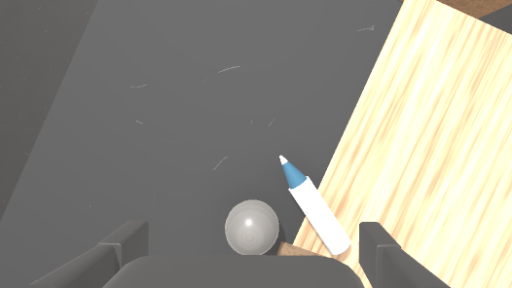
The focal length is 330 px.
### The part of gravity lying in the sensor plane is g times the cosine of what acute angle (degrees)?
82

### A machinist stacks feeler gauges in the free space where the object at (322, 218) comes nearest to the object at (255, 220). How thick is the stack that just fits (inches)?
0.7

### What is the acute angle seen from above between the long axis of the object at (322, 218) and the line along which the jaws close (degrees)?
56

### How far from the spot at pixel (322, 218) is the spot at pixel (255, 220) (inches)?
2.0

